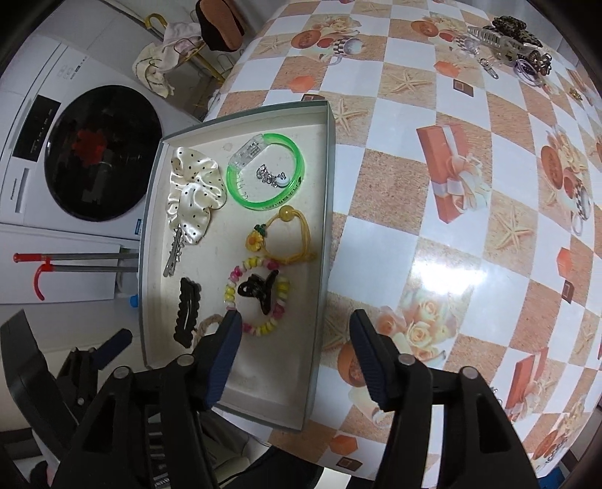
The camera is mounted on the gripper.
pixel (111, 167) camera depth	57 centimeters.
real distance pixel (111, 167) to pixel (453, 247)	92 centimeters.
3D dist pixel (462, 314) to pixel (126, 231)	99 centimeters.
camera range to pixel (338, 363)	19 centimeters.
